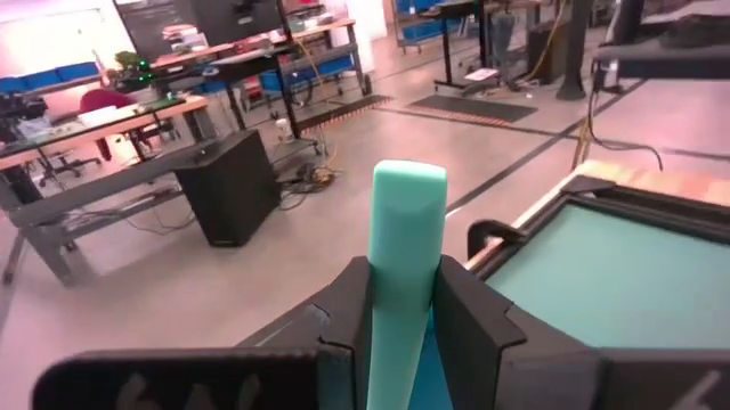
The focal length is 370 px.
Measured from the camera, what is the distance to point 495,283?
0.47 meters

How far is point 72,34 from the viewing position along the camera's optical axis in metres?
4.40

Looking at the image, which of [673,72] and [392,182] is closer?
[392,182]

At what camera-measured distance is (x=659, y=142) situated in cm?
243.7

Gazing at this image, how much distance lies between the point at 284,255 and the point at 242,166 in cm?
63.9

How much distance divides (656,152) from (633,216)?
2.37m

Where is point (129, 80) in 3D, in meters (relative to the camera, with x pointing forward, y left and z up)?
(2.518, 1.646, 0.884)

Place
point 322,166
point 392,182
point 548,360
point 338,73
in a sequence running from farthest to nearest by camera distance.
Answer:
point 338,73, point 322,166, point 392,182, point 548,360

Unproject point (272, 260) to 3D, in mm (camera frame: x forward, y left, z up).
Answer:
(2143, 558, -302)

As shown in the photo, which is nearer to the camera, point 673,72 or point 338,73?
point 673,72

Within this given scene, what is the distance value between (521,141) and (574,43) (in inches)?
43.95

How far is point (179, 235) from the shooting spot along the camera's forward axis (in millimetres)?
2637

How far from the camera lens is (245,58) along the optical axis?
111.09 inches

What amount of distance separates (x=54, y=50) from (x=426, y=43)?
4949 millimetres

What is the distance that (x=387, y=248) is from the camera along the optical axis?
0.333 feet

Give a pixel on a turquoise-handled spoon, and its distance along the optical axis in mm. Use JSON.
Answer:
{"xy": [407, 216], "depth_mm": 98}

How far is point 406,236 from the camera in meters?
0.10

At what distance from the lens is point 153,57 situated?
114.89 inches
